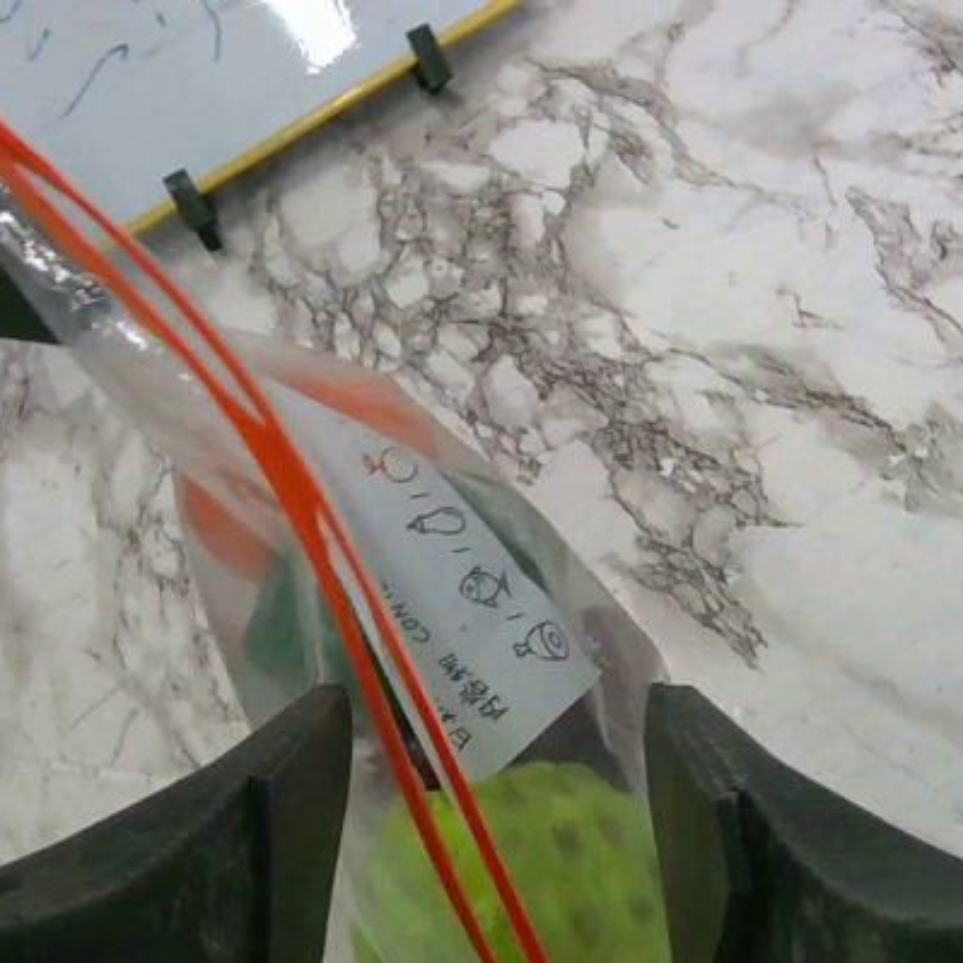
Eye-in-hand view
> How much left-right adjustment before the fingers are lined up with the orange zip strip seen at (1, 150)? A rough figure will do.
left by 9 centimeters
